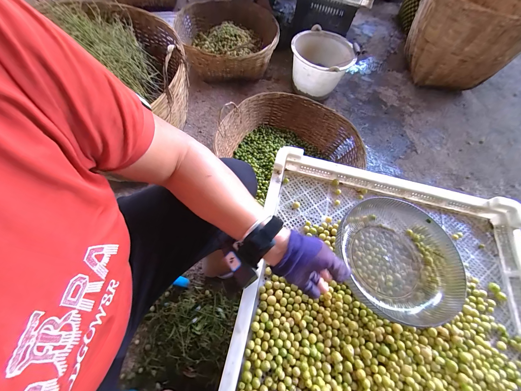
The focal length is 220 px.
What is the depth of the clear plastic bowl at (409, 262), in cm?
45.9
